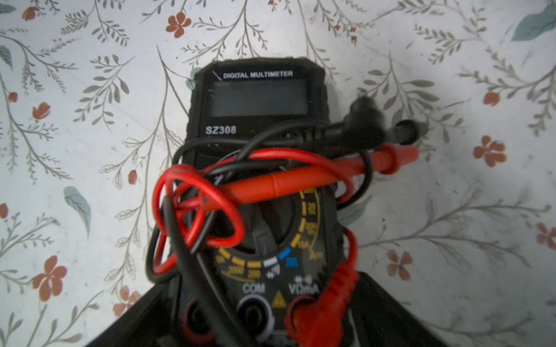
The black multimeter at pixel 254,96 and the spot at 326,31: distance? [inches] Roughly is fine. Reply in plain English.
=> That's roughly 3 inches.
What is the distance between the spot at 478,76 and the spot at 455,107, measured point to point? [inches] Roughly is fine. Reply in plain English.
=> ~1 inch
What is the depth value of the black multimeter at pixel 254,96? [inches] Roughly is fine. Reply in plain English.
=> Maybe 4 inches.
